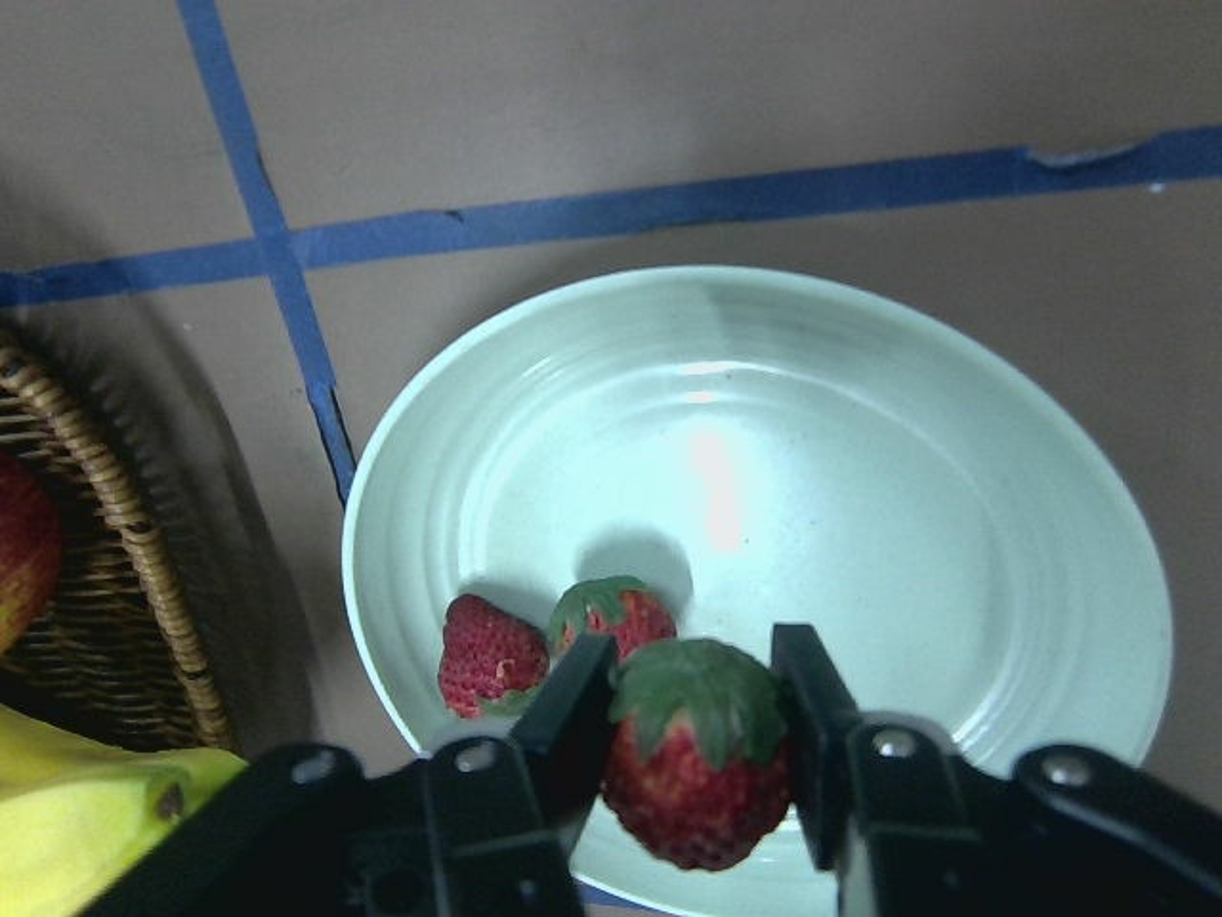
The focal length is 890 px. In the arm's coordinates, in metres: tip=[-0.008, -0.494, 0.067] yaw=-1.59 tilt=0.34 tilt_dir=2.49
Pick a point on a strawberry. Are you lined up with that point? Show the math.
Strawberry: pixel (697, 763)
Going straight down, the gripper lands at: (690, 673)
Offset right in the picture ≈ 0.006 m
Offset up in the picture ≈ 0.009 m (measured parallel to the ground, though from here the point appears below the landing spot)
Picture right, in the arm's axes = (cos(yaw), sin(yaw)) = (cos(-1.59), sin(-1.59)) = (-0.019, -1.000)
Picture up, in the arm's axes = (-sin(yaw), cos(yaw)) = (1.000, -0.019)
Move = offset right · picture right + offset up · picture up = 0.006 · (-0.019, -1.000) + 0.009 · (1.000, -0.019) = (0.009, -0.006) m
Target = tip + move = (-0.008, -0.494) + (0.009, -0.006) = (0.001, -0.500) m
Length of the move = √(0.009² + (-0.006)²) = 0.011 m
Lined up (within 0.02 m)? 0.011 < 0.02, so yes
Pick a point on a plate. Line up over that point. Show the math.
Plate: pixel (783, 447)
Going straight down, the gripper lands at: (690, 673)
Offset right in the picture ≈ 0.011 m
Offset up in the picture ≈ 0.013 m
Picture right, in the arm's axes = (cos(yaw), sin(yaw)) = (cos(-1.59), sin(-1.59)) = (-0.019, -1.000)
Picture up, in the arm's axes = (-sin(yaw), cos(yaw)) = (1.000, -0.019)
Move = offset right · picture right + offset up · picture up = 0.011 · (-0.019, -1.000) + 0.013 · (1.000, -0.019) = (0.013, -0.011) m
Target = tip + move = (-0.008, -0.494) + (0.013, -0.011) = (0.005, -0.505) m
Length of the move = √(0.013² + (-0.011)²) = 0.017 m
Already lined up (within 0.02 m)? 0.017 < 0.02, so yes
